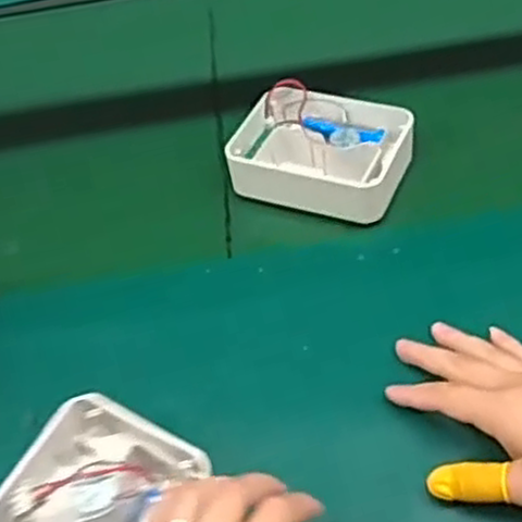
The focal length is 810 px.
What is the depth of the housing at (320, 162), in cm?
64.7
